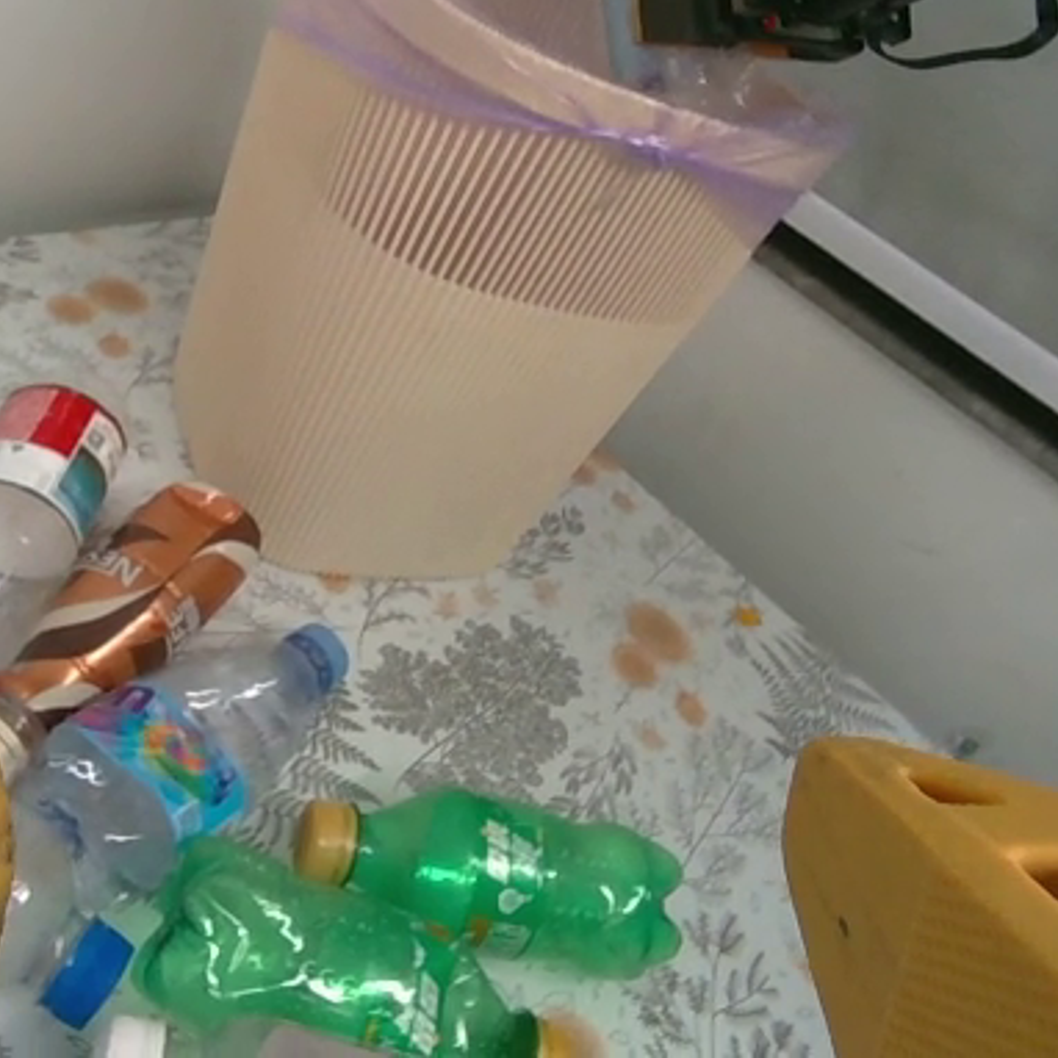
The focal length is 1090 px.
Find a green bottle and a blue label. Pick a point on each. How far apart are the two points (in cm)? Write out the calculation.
Green bottle: at (513, 879), depth ≈ 41.5 cm
Blue label: at (145, 727), depth ≈ 40.9 cm
Offset across the image ≈ 15.2 cm
Depth offset = 41.5 − 40.9 = 0.6 cm
Total distance = √(offset across the image² + depth offset²) = √(15.2² + 0.6²) = 15.2 cm
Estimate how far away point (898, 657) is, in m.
0.837
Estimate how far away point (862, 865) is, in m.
0.080
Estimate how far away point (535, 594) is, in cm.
64.7
